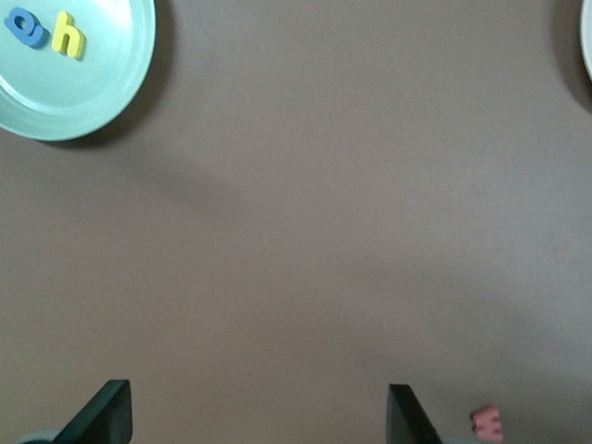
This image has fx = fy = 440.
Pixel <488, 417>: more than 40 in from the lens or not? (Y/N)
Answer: N
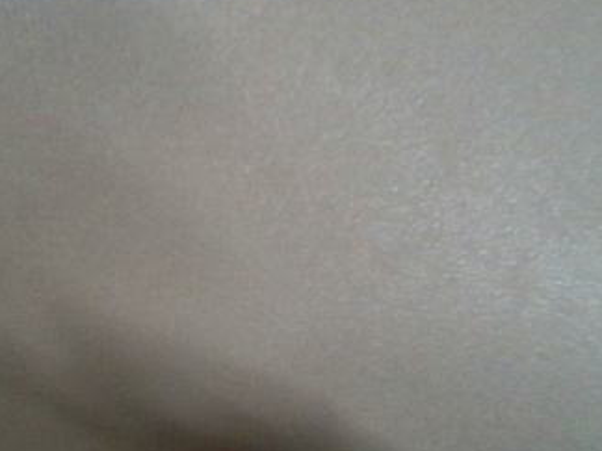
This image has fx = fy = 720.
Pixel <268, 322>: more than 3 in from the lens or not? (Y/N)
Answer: Y
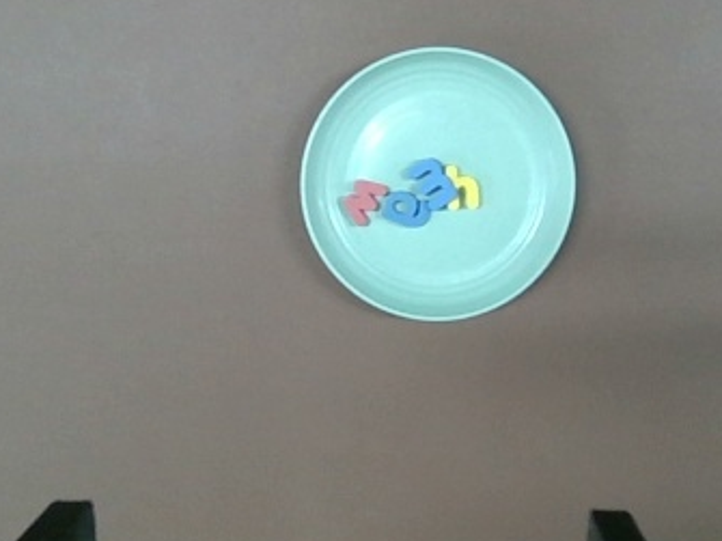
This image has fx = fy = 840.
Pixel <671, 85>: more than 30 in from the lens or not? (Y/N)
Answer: N
